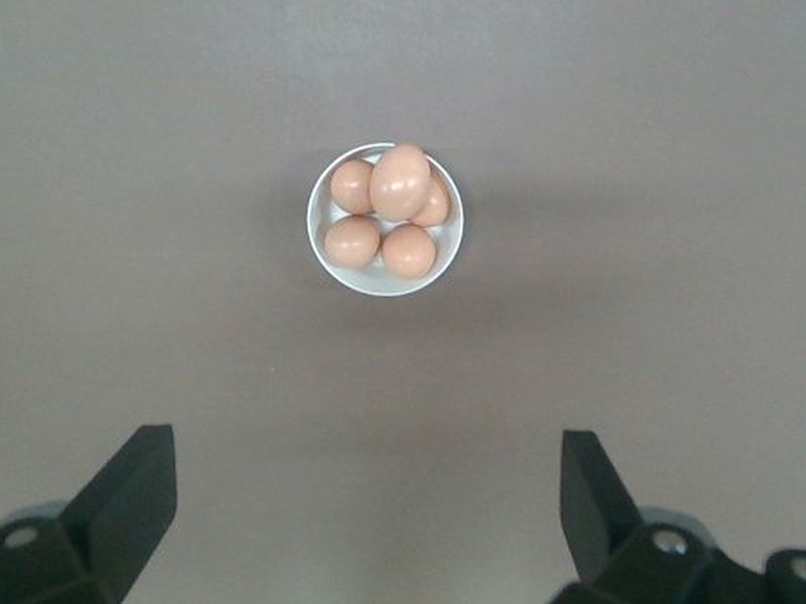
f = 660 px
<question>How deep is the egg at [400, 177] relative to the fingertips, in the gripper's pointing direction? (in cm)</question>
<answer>About 32.7 cm</answer>
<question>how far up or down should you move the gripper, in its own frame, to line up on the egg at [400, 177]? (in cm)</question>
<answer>4.3 cm up</answer>
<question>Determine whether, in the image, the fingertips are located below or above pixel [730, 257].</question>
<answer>Below</answer>
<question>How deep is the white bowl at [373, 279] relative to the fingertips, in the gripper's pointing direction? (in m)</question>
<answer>About 0.353 m</answer>
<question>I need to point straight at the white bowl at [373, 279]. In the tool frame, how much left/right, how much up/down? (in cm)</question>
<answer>2.1 cm to the left, 3.9 cm down</answer>
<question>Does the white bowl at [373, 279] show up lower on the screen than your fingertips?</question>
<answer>No</answer>
